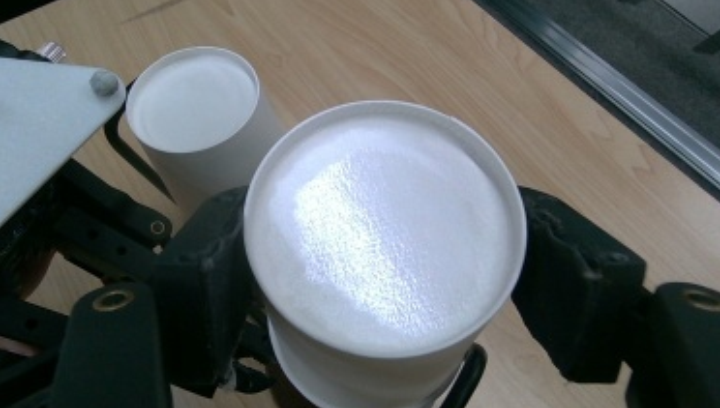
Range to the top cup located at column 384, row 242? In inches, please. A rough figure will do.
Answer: 3 inches
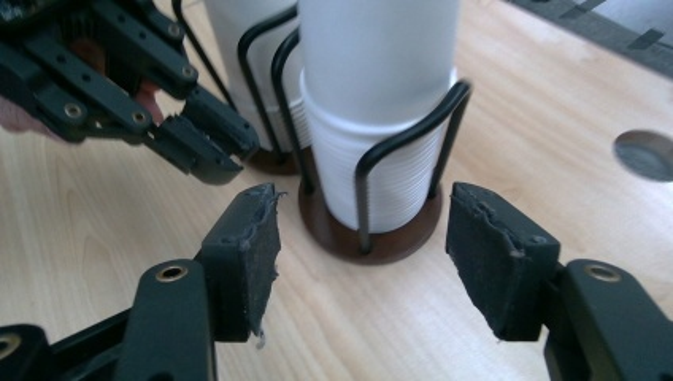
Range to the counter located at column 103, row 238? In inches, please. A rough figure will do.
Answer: 11 inches
